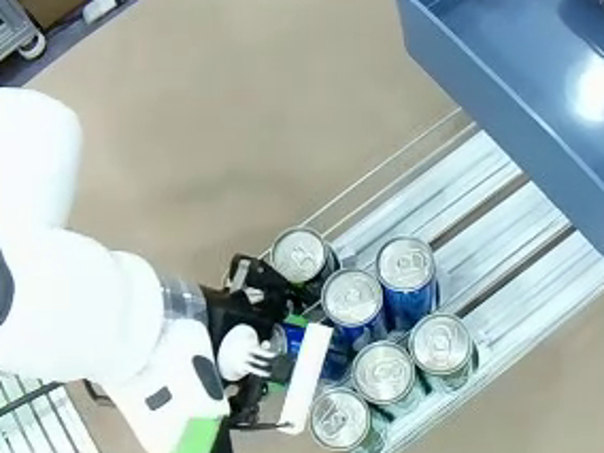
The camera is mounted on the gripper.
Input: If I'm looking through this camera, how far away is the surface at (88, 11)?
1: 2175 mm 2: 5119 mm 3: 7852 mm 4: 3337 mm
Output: 1
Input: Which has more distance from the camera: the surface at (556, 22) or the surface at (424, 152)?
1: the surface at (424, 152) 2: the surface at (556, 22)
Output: 1
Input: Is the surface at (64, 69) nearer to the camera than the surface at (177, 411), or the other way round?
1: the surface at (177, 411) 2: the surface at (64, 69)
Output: 1
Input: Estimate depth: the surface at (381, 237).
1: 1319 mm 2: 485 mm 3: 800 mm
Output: 3
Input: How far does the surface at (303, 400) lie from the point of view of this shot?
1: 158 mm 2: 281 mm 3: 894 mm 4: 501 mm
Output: 4
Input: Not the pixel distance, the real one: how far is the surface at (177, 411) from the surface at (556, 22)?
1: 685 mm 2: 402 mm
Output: 2
